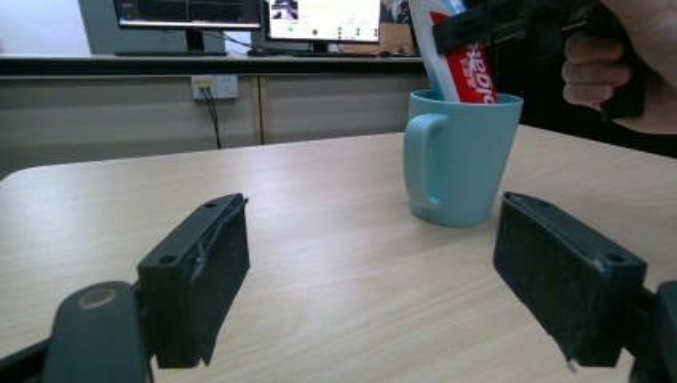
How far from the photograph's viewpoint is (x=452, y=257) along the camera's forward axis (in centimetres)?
24.4

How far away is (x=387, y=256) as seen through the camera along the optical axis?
0.24m

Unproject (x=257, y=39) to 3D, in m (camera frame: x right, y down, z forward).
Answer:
(-0.405, -0.762, 1.722)

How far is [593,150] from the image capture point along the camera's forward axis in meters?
0.51

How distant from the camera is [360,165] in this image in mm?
431

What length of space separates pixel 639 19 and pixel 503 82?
125.1cm

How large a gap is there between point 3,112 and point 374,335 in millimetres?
1464

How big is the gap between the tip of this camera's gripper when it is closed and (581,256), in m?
0.06

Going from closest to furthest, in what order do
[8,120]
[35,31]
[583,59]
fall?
1. [583,59]
2. [8,120]
3. [35,31]

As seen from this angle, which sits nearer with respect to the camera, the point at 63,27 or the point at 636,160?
the point at 636,160

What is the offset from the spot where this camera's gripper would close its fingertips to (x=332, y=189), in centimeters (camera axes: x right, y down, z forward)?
(-1.6, -1.0, 24.6)

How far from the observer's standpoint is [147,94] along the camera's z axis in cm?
124.9

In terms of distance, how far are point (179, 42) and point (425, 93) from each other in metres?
1.72

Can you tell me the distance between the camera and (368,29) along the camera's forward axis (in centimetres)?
177.7

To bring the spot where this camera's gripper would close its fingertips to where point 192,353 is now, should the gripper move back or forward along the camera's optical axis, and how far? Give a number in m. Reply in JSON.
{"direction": "back", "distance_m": 0.045}

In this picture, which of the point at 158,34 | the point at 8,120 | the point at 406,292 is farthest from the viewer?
the point at 158,34

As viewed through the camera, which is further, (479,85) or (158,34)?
(158,34)

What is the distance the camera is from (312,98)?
1.55 metres

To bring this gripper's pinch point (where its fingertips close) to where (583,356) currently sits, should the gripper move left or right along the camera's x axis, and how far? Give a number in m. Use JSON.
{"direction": "right", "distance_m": 0.039}

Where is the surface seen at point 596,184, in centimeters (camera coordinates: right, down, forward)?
(28.8, -0.8, 38.5)

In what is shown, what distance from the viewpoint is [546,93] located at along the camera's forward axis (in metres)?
1.18

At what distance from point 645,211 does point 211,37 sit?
1784 millimetres

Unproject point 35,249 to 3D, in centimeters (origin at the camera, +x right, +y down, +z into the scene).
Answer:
(-21.7, 4.1, 24.6)

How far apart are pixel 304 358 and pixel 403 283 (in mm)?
80

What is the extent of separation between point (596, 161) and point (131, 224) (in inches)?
21.55

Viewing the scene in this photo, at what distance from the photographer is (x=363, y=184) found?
1.226ft

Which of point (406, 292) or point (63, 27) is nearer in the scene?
point (406, 292)
